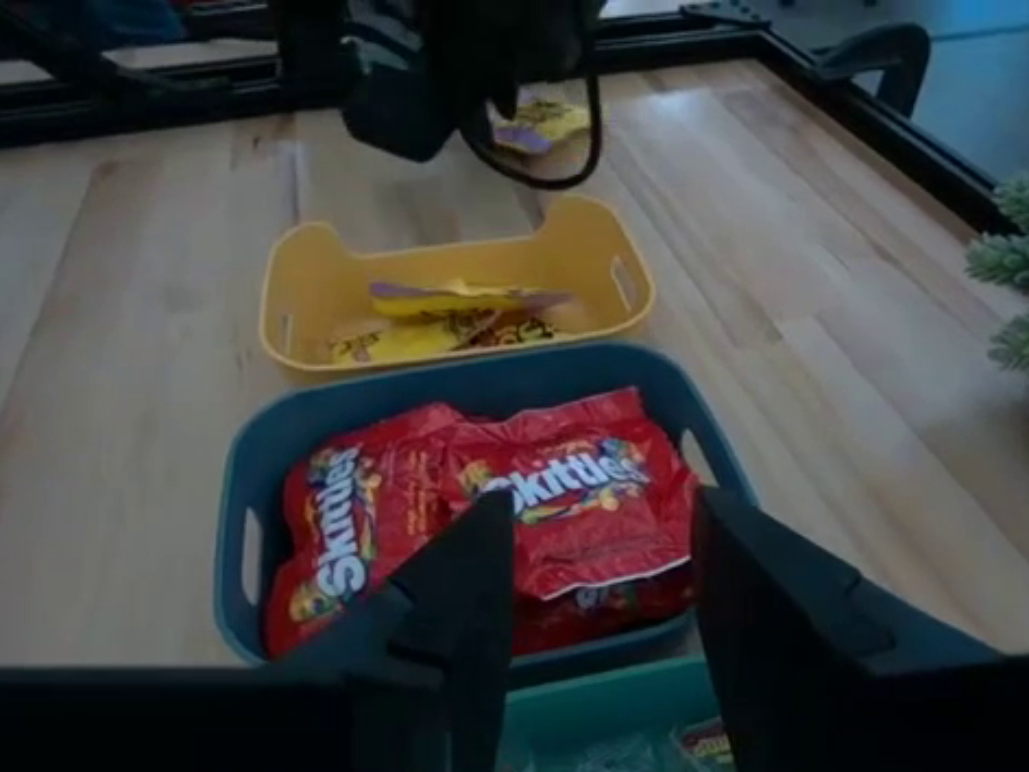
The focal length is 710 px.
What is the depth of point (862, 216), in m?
0.424
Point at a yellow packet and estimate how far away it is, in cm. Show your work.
Location: (397, 302)
Edge pixels: (371, 300), (570, 294)
Size in the image = sqrt((570 - 371)^2 + (300 - 294)^2) = 199 px
Real size: about 9.5 cm
Depth = focal length * real size / size in the image = 710 * 9.5 / 199 = 33.9 cm
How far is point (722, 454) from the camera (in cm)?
22.5
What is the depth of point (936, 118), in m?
2.467
